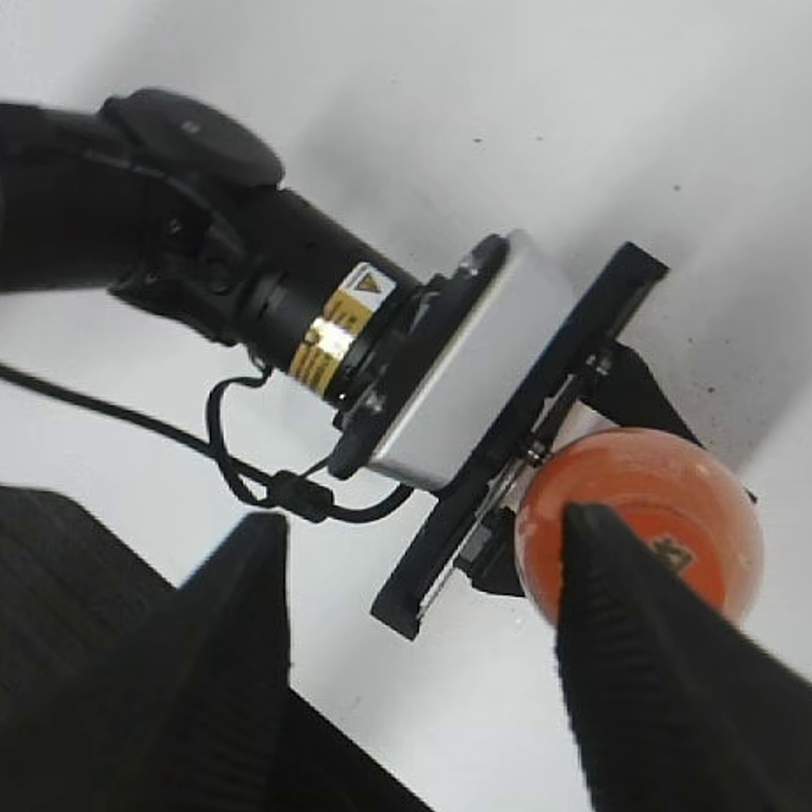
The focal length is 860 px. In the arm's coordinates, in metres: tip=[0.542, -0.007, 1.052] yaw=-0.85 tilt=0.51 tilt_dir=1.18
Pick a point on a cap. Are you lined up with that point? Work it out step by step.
Cap: at (659, 511)
Where the gripper would land: (508, 507)
Gap right in the picture ≈ 0.034 m
Gap up in the picture ≈ 0.004 m
Picture right, in the arm's axes = (cos(yaw), sin(yaw)) = (cos(-0.85), sin(-0.85)) = (0.660, -0.751)
Picture up, in the arm's axes = (-sin(yaw), cos(yaw)) = (0.751, 0.660)
Move = gap right × picture right + gap up × picture up = 0.034 × (0.660, -0.751) + 0.004 × (0.751, 0.660) = (0.025, -0.023) m
New position = tip + move = (0.542, -0.007) + (0.025, -0.023) = (0.567, -0.030) m
Length of the move = √(0.025² + (-0.023)²) = 0.034 m
Lined up (within 0.02 m)? 0.034 ≥ 0.02, so no
